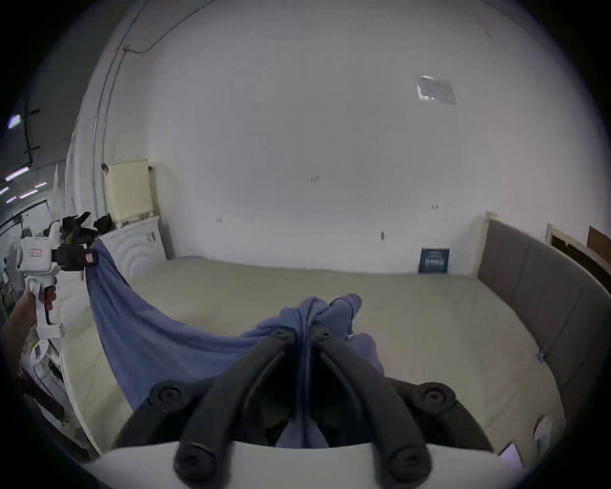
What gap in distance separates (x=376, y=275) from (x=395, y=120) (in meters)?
0.770

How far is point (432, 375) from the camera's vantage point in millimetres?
302

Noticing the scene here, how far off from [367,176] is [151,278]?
1374mm

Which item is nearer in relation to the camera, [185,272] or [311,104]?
[311,104]

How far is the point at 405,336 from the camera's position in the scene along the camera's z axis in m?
0.460

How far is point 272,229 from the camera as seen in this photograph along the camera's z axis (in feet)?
3.293

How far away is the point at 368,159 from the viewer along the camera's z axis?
75.9 centimetres

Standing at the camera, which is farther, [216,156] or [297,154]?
[216,156]

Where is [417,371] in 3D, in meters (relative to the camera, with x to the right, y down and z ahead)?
(0.286, 0.325, 0.331)

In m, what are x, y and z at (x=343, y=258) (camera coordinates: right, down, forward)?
(0.201, 0.069, 0.946)

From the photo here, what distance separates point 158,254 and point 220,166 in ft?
2.836

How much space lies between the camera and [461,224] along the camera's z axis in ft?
2.342

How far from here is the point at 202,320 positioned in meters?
0.566

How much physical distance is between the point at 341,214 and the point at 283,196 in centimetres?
31.8

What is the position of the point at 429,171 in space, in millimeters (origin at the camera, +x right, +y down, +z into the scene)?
(595, -352, 692)

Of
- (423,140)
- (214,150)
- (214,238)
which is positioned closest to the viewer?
(423,140)

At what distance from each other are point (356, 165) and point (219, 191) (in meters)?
0.817

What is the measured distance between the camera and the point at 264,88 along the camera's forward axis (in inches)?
29.39

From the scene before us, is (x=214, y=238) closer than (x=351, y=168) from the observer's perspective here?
No

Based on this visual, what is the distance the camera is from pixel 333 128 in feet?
2.460

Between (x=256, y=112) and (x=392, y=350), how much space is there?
122.1 centimetres

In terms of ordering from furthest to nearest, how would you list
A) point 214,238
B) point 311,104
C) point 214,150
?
1. point 214,238
2. point 214,150
3. point 311,104

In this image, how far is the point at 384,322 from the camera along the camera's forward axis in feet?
1.759
